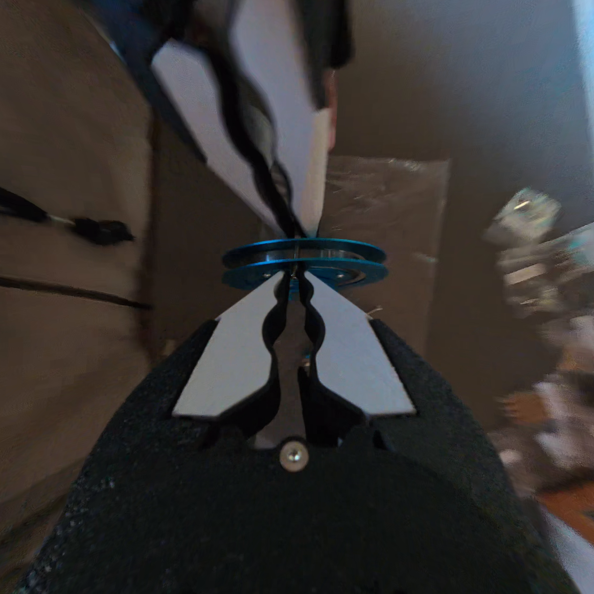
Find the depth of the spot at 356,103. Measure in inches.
I'd say 10.2 in.

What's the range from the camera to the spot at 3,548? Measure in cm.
That's 16.7 cm.

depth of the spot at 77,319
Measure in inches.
It's 8.4 in away.

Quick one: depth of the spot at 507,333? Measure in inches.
I'd say 9.0 in.

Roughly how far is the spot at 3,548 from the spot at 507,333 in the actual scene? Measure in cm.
Close to 41.7 cm.

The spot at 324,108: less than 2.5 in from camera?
no

